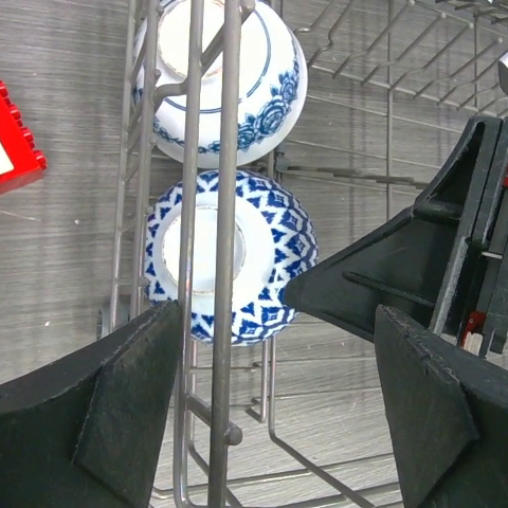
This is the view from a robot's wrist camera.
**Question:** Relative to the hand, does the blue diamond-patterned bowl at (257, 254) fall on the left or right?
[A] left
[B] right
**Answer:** A

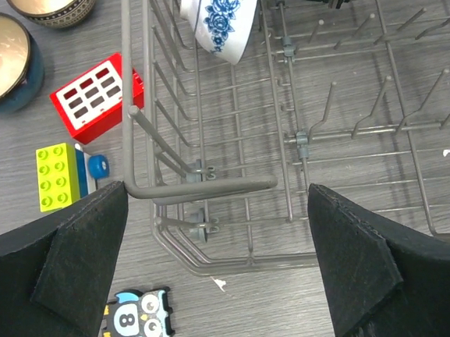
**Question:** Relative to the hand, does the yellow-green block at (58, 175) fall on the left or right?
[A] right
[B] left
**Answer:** B

